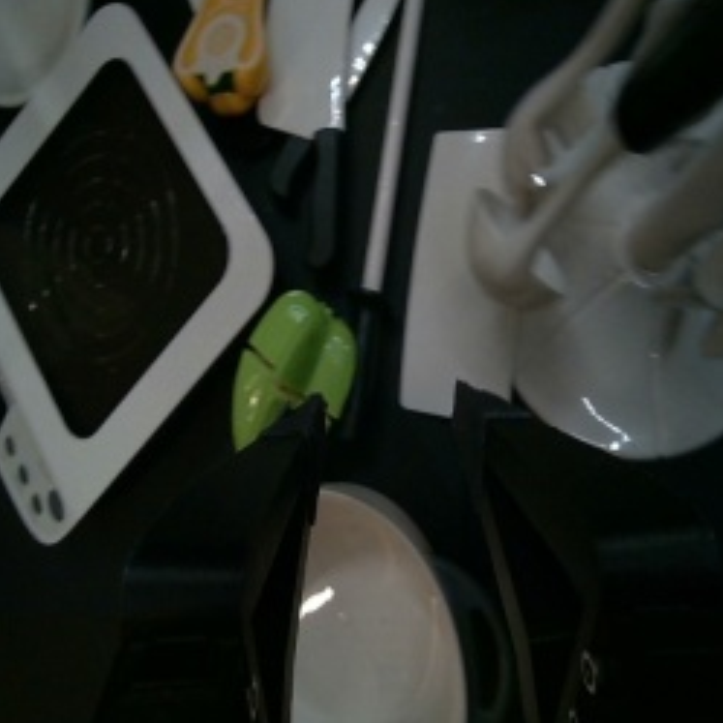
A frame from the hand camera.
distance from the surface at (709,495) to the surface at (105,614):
352 mm
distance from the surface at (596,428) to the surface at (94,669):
324 mm
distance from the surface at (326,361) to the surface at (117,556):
176 mm
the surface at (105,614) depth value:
297 mm
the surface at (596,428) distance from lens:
228 mm
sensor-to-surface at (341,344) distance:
250 mm
